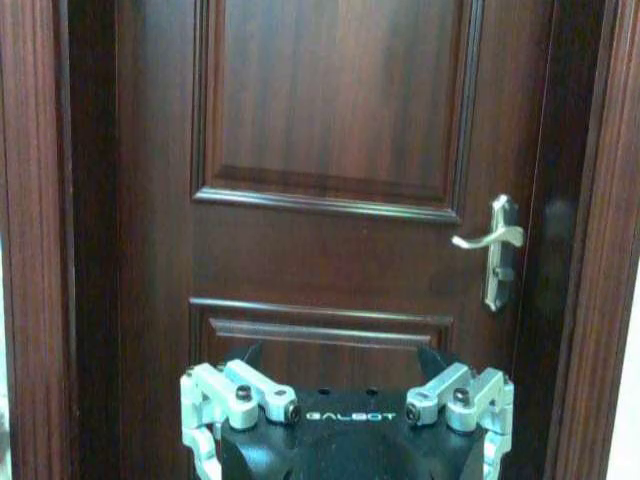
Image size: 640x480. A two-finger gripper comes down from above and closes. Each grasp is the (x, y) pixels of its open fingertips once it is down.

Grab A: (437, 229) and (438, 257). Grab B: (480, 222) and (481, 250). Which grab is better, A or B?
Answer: B

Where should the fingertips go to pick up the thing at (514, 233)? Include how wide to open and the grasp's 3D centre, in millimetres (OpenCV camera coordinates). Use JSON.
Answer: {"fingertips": [[479, 223], [479, 250]], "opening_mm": 33, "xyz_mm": [246, -7, 509]}

